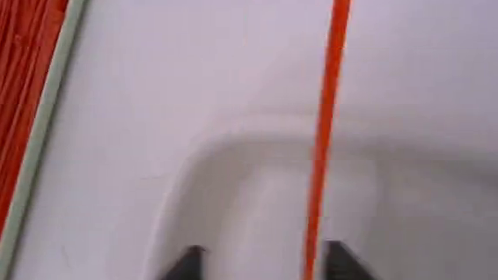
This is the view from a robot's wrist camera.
Query: The tray seen at 47,88: still ahead of the fingertips after they advance 41 cm in the direction they face? Yes or no?
Result: no
Query: If I wanted my jaws lined up with the tray seen at 47,88, how far would I slide sideways?
Result: left 16.4 cm
